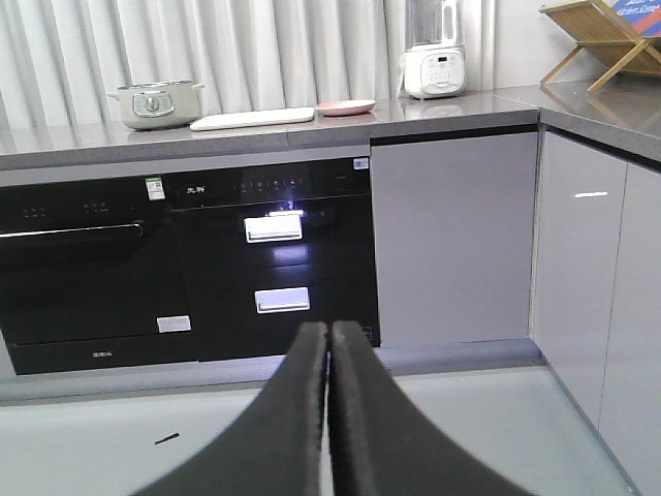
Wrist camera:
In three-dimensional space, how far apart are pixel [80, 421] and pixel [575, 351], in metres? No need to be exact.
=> 1.47 metres.
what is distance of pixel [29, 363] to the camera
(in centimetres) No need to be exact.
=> 166 centimetres.
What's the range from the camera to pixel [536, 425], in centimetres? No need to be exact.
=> 142 centimetres.
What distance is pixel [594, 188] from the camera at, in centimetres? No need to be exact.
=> 113 centimetres.
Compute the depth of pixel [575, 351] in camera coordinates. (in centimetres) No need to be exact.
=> 131 centimetres.
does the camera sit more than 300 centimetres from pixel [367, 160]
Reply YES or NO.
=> NO.
